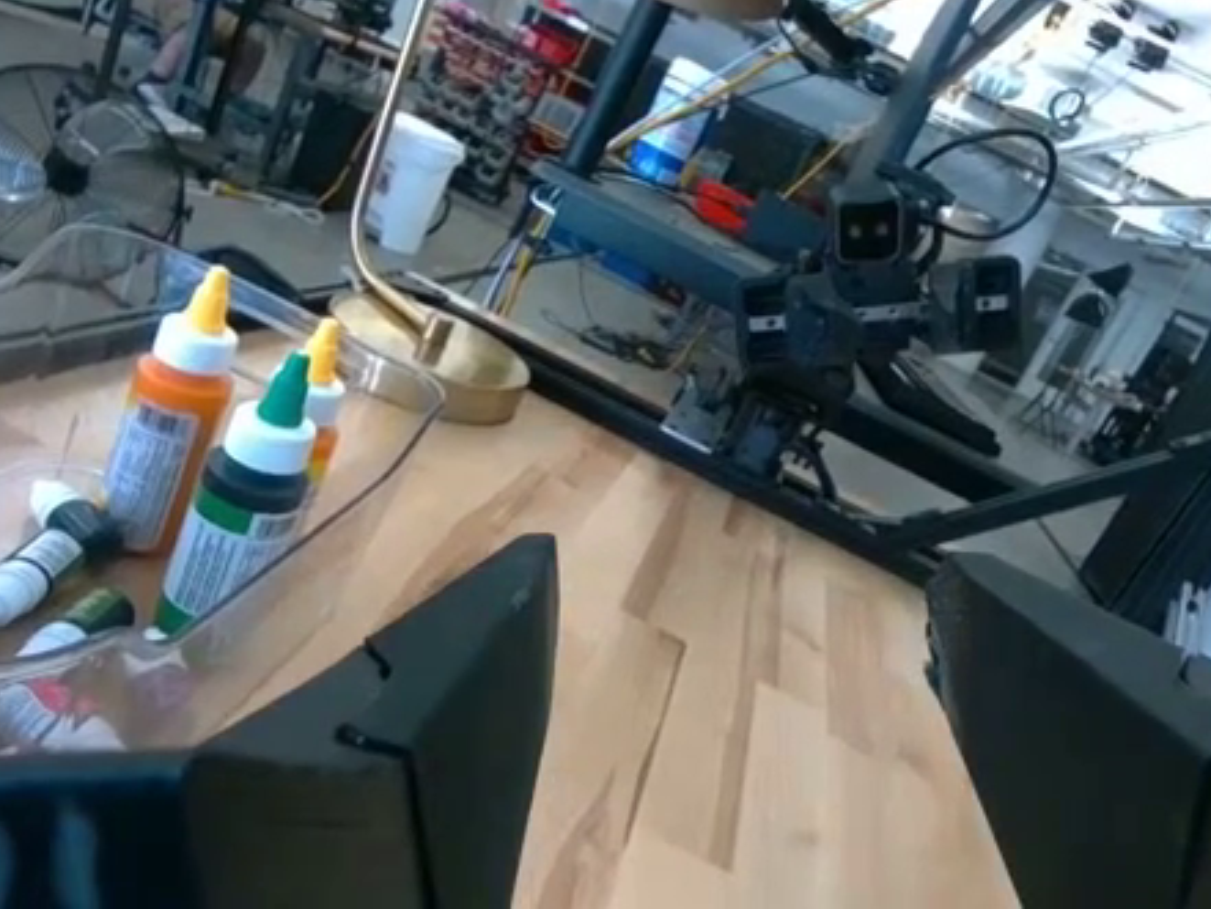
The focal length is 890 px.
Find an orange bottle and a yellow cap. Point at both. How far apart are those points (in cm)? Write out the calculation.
Orange bottle: pixel (179, 391), depth ~ 33.7 cm
Yellow cap: pixel (325, 377), depth ~ 34.3 cm
Difference across the image ~ 5.4 cm
Depth difference = 34.3 - 33.7 = 0.6 cm
Straight-line distance = sqrt(difference across the image**2 + depth difference**2) = sqrt(5.4**2 + 0.6**2) = 5.4 cm
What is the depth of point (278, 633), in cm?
35.9
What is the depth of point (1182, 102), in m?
4.097
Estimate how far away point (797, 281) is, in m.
0.571
